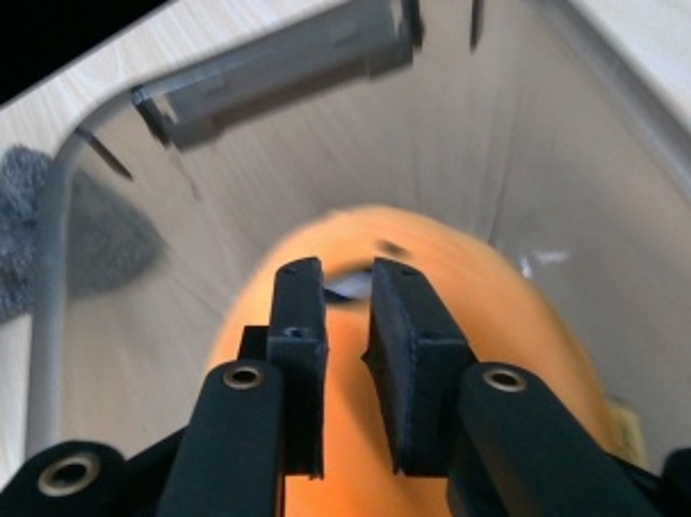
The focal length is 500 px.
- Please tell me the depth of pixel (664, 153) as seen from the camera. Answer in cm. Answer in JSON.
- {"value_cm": 11.7}
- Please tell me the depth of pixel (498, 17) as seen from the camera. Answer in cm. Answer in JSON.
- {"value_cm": 15.8}
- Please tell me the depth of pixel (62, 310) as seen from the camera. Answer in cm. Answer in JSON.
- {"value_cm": 12.6}
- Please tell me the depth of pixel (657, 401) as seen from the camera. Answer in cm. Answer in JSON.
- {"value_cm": 21.1}
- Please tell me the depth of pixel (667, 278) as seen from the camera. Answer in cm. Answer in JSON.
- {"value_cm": 23.1}
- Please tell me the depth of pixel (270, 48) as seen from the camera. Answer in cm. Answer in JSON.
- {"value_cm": 16.1}
